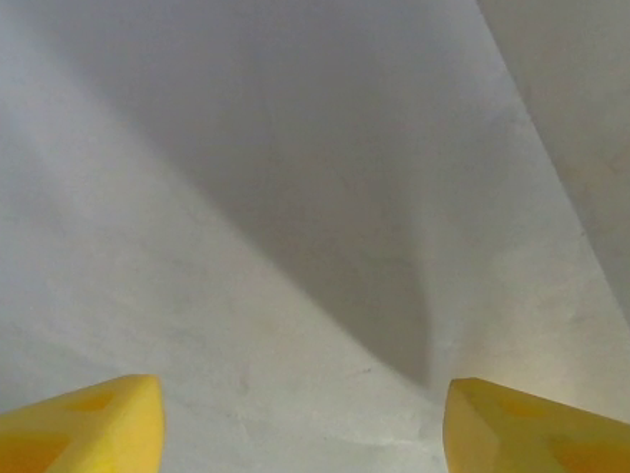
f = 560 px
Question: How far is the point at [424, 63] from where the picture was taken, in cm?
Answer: 7.3 centimetres

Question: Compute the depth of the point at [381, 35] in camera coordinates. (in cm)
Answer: 7.3 centimetres

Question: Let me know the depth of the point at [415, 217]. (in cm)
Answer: 8.3 centimetres

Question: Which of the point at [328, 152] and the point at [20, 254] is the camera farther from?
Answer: The point at [20, 254]

